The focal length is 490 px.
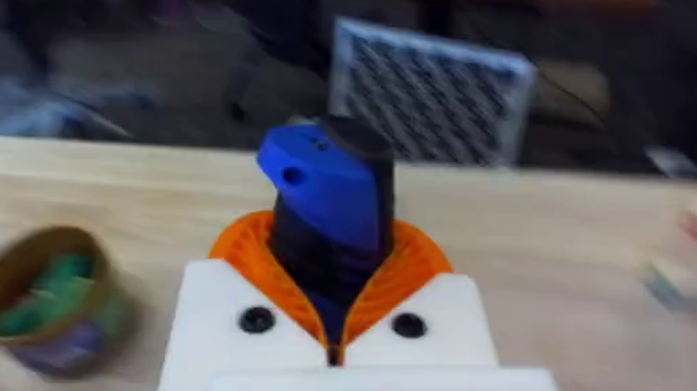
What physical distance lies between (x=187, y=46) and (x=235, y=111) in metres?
0.74

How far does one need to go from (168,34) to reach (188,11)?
27.9 cm

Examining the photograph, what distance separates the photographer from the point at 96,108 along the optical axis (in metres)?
2.29

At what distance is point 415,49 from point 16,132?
1645 mm

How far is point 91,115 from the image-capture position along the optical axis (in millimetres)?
1996

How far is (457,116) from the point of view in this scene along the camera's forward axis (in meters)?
1.58

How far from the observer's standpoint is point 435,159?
168.8 cm

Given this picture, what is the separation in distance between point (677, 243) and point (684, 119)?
5.993ft

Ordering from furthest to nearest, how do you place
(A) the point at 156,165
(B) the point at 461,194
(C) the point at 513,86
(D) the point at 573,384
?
(C) the point at 513,86 → (A) the point at 156,165 → (B) the point at 461,194 → (D) the point at 573,384

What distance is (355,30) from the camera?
1593 mm

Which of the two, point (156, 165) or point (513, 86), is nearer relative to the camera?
point (156, 165)

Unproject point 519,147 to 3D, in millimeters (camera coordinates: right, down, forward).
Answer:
(679, -192, 2009)

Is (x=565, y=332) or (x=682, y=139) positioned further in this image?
(x=682, y=139)

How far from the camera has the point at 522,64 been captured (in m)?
1.44

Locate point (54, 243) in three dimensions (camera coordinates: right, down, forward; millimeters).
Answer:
(-335, 55, 547)

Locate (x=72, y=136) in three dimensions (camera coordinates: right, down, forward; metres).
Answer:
(-1.137, -0.242, 1.971)

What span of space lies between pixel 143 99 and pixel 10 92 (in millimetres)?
706

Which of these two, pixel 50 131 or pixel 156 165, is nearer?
pixel 156 165

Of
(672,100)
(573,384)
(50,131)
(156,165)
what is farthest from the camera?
(672,100)

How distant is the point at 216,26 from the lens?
9.200 ft

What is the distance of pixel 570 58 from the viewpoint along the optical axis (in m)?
2.43

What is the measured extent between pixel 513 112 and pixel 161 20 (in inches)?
88.90

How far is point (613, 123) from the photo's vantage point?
2.10m
